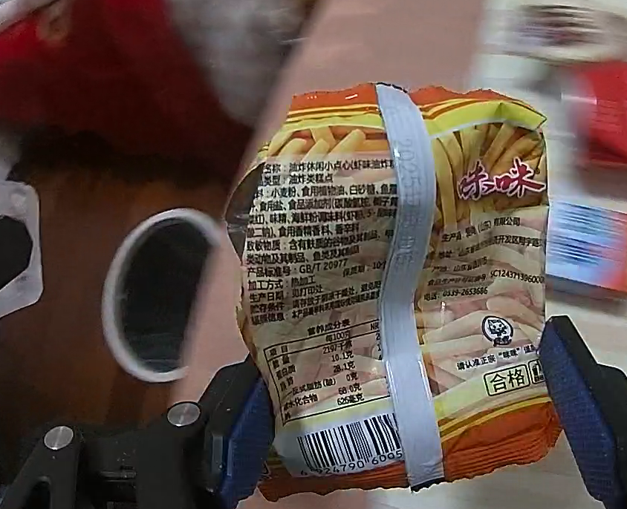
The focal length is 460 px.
Tell me how far into the scene point <290, 480> sits, measured from the camera. [mm] A rough figure will do.
Answer: 102 mm
Tell me how far into the scene point <344, 473> sits, measured from the camera. [mm] A rough figure will do.
Answer: 99 mm
Tell me how far into the scene point <428, 251> sits, measured from the camera. [mm] A rough figure will do.
Answer: 98 mm
Tell me how far into the scene point <80, 113> sits, measured from the camera. [mm] A rough figure will do.
Answer: 959 mm
Tell me how far into the scene point <356, 432> sits, measured from the camera. [mm] A rough figure will do.
Answer: 98 mm
Tell me how far into the scene point <511, 486> sits, measured from the camera. [mm] A rough figure will do.
Answer: 229 mm
distance from camera to point <85, 190>? [mm] A rough figure will do.
Answer: 1297 mm
Next, the distance between point <511, 486> and point <428, 251>. [mm] A rough figure will do.
Answer: 210 mm
